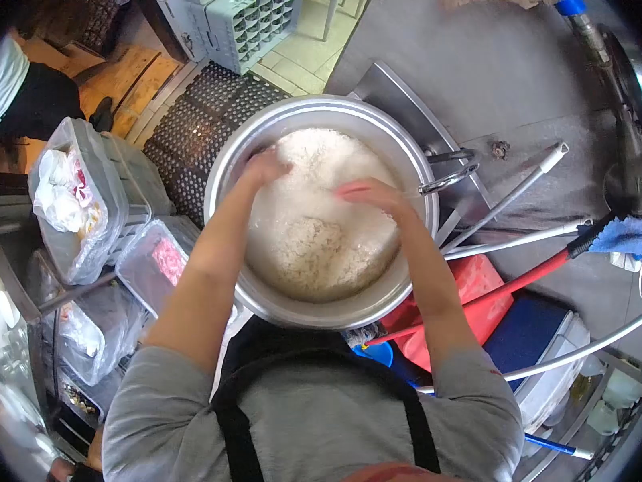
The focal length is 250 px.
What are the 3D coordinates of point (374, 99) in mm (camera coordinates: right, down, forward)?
(140, -368, 554)

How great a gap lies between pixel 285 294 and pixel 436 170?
0.422 m

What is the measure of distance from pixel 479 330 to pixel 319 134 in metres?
0.938

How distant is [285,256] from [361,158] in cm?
28.3

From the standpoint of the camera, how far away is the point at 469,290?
0.766 metres

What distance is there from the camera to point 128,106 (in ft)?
3.044

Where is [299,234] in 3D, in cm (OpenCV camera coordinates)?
(-4.4, -1.2, 49.4)

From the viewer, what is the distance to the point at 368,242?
545mm

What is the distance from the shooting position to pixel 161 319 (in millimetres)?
194

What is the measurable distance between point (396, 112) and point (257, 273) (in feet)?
1.667

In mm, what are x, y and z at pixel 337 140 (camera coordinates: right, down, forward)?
(37, -226, 521)

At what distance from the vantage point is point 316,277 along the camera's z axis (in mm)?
510

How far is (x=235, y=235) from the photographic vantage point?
0.307 meters

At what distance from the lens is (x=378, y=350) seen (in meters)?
1.054

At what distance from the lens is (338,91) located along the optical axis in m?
0.632

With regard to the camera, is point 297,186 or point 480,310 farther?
point 480,310

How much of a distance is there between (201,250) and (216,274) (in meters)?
0.036

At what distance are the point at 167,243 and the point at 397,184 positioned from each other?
3.210 ft

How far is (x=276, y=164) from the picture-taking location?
451 millimetres
